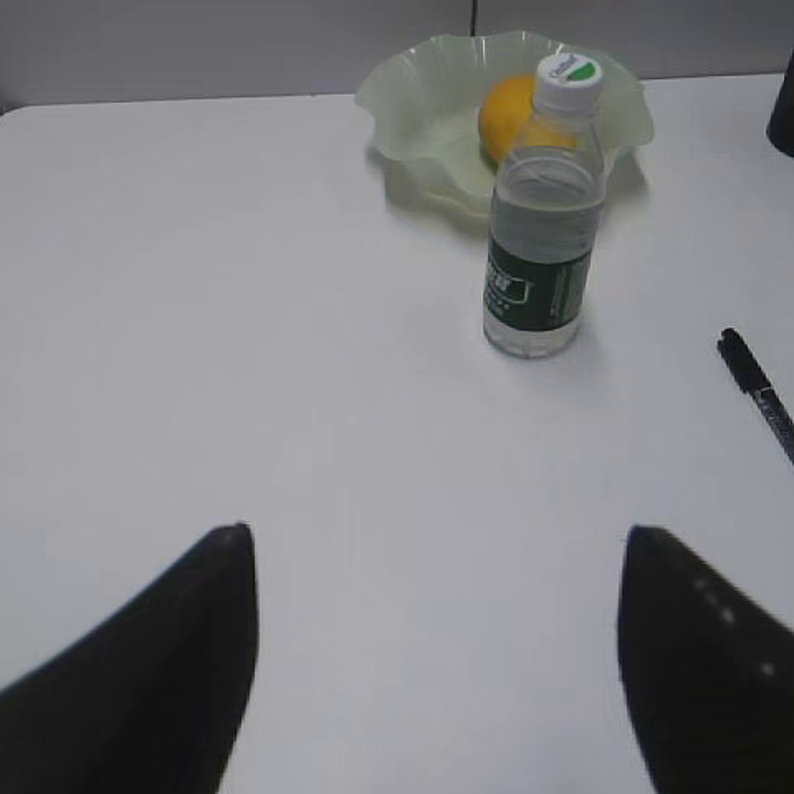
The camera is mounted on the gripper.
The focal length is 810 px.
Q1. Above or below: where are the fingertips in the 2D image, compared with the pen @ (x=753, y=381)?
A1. below

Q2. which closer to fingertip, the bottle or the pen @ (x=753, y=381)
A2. the bottle

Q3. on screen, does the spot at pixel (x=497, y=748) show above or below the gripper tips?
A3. below

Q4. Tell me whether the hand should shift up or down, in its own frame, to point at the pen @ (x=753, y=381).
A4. down

